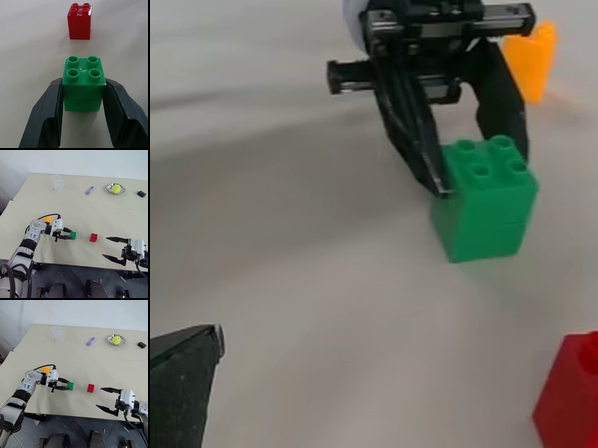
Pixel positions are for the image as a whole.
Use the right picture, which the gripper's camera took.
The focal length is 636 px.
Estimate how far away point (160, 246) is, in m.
0.25
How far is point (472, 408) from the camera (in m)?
0.21
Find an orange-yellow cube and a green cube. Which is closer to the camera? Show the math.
Orange-yellow cube: pixel (534, 60), depth ≈ 37.4 cm
Green cube: pixel (484, 198), depth ≈ 24.3 cm
Depths: 24.3 < 37.4
Closer: green cube
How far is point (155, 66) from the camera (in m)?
0.37
